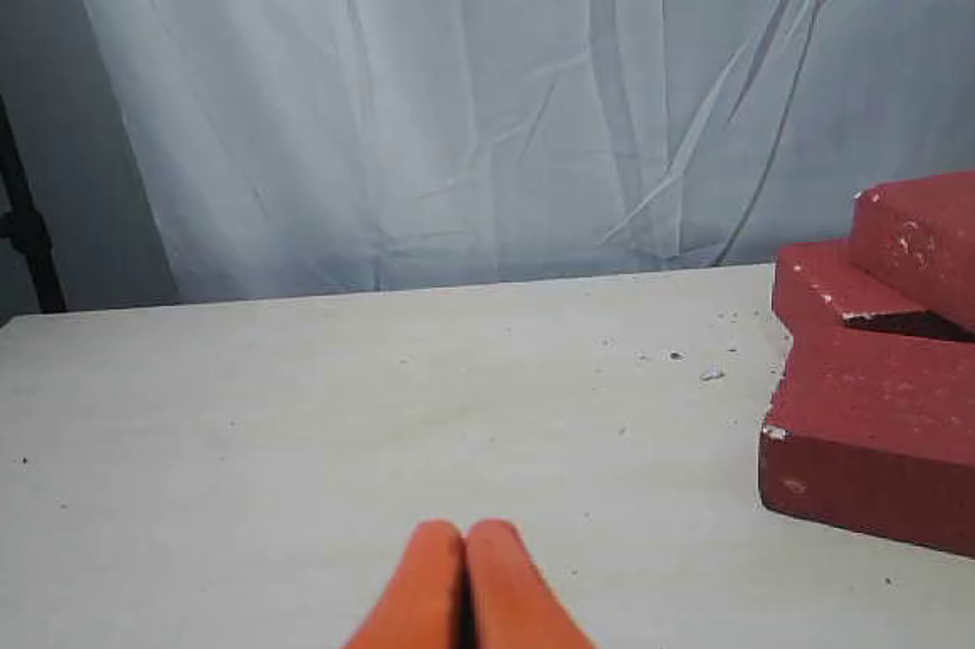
Quick one: is the brick at (878, 441) leftward of the tool tip?

No

Tell me the distance from the viewpoint to the brick at (878, 441). Give it in metres.

0.376

